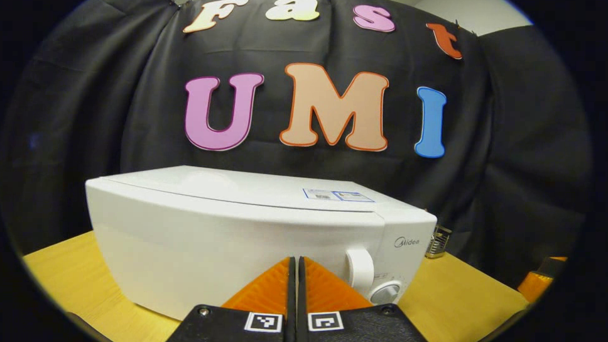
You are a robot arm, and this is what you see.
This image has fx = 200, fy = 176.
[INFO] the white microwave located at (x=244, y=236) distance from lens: 14.4 centimeters
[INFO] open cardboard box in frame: no
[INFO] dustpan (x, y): no dustpan in view
